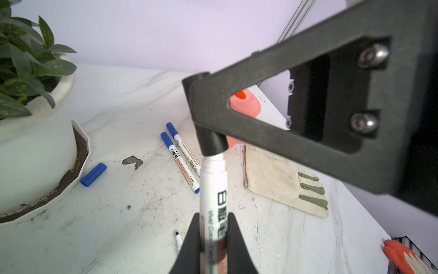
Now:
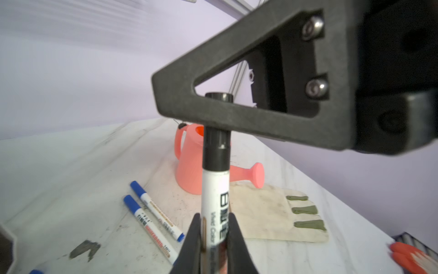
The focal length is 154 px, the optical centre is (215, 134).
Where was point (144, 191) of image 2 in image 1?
[177, 133]
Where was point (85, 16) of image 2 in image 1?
out of view
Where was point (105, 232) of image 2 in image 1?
[147, 154]
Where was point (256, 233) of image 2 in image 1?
[263, 192]
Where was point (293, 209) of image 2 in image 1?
[301, 184]
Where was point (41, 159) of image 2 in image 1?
[99, 86]
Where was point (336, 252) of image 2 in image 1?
[331, 228]
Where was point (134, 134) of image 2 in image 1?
[171, 83]
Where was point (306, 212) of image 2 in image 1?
[313, 190]
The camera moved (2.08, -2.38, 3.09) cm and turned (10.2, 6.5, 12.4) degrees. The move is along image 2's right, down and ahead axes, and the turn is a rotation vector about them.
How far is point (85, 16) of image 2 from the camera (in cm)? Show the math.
Match in image 1: out of view, so can't triangulate
Depth by eye ≈ 28.9 cm
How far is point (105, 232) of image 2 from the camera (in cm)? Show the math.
Match in image 1: (147, 154)
Lens distortion: small, but non-square pixels can throw off triangulation
Depth by eye ≈ 23.3 cm
